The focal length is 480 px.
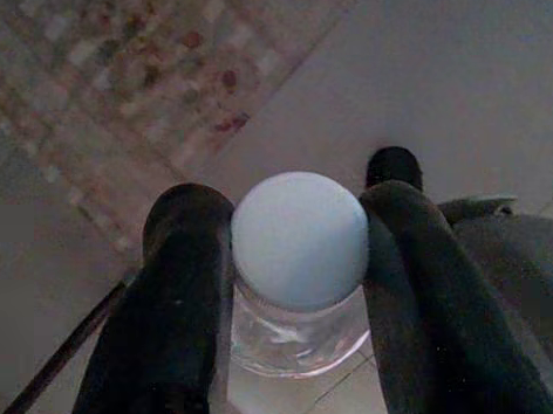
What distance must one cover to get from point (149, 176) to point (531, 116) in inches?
20.95

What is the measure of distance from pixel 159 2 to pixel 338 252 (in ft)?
2.19

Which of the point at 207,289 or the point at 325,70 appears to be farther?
the point at 325,70

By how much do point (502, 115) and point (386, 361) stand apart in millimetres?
612

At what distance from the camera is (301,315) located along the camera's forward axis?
0.09 meters

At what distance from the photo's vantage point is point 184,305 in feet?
0.20

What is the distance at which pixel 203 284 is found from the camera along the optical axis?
0.219ft

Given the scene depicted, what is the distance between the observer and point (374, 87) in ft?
2.09

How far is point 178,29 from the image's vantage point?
0.66 m

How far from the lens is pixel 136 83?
0.69 meters

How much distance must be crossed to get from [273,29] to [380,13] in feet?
0.47

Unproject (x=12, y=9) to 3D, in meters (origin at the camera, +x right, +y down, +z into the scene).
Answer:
(-0.400, -0.299, 0.690)

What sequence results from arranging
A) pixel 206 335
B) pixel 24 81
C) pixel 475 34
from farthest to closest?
pixel 24 81 → pixel 475 34 → pixel 206 335

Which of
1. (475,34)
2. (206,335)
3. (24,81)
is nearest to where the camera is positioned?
(206,335)

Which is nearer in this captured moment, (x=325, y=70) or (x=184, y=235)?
(x=184, y=235)

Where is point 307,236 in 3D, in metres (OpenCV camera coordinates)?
(0.006, 0.005, 0.087)

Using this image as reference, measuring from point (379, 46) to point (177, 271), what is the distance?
2.034 feet

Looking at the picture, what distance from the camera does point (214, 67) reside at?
0.66 metres

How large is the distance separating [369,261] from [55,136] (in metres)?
0.74

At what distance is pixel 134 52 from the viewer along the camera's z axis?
677 mm

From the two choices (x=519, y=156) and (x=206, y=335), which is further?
(x=519, y=156)

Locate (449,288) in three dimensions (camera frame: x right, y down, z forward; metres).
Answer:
(0.023, 0.011, 0.065)

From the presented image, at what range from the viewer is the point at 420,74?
2.041 ft
